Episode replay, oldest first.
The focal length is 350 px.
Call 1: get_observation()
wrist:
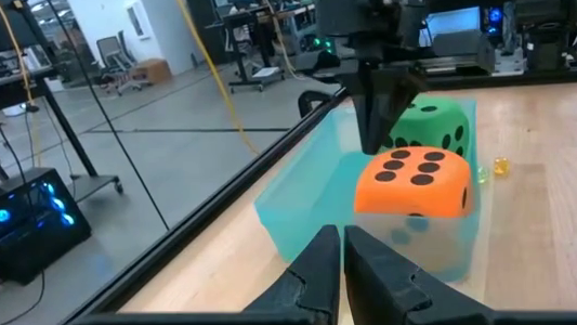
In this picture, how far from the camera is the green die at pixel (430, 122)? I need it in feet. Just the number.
1
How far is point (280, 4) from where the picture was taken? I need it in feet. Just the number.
15
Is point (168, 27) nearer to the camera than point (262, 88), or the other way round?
point (262, 88)
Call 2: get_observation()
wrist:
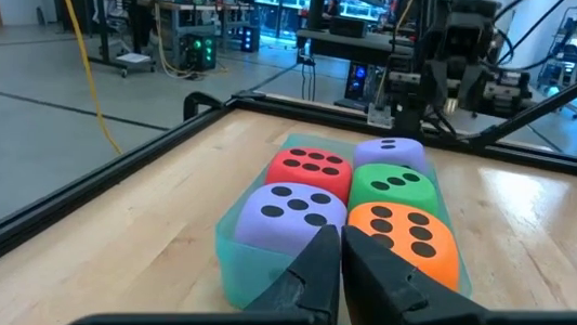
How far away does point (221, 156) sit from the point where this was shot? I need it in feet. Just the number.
2
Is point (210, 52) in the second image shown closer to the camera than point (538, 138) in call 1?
no
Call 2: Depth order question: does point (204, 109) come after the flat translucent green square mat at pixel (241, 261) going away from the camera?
yes
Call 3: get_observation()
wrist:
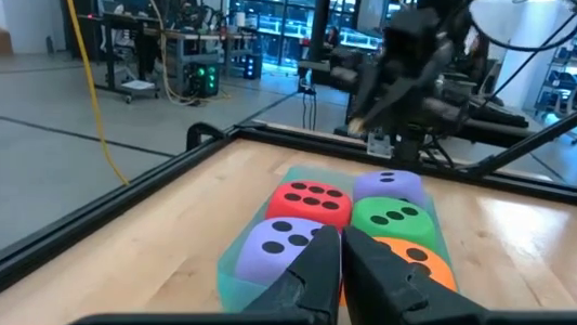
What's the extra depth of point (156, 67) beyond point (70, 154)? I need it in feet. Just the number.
6
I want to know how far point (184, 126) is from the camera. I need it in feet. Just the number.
12
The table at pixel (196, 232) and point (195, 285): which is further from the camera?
table at pixel (196, 232)
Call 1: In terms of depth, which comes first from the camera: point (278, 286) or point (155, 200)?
point (278, 286)
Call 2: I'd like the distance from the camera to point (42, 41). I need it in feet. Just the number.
16
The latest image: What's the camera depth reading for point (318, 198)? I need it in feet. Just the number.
1
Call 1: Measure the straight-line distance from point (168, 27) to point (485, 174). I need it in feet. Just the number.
21
